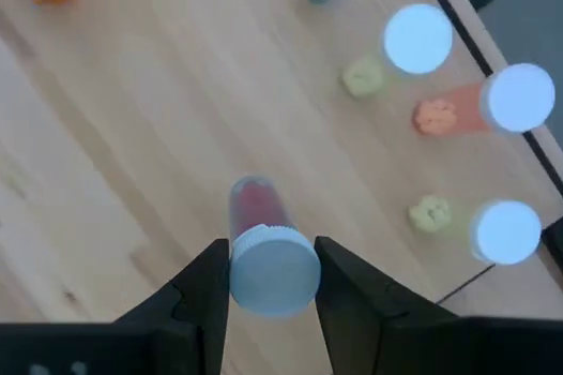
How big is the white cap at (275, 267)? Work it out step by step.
Real span ≈ 2.4 cm
Endpoints: (272, 316), (278, 226)
Apparent span = √((278 − 272)² + (316 − 226)²) = 90 px
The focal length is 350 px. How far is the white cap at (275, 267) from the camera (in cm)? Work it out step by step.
Depth = focal length × real span / apparent span = 350 × 2.4 / 90 = 9.3 cm
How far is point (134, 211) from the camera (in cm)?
24.3
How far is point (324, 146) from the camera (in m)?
0.195
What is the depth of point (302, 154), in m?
0.195
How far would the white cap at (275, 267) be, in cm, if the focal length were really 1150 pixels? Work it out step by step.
Depth = focal length × real span / apparent span = 1150 × 2.4 / 90 = 30.7 cm
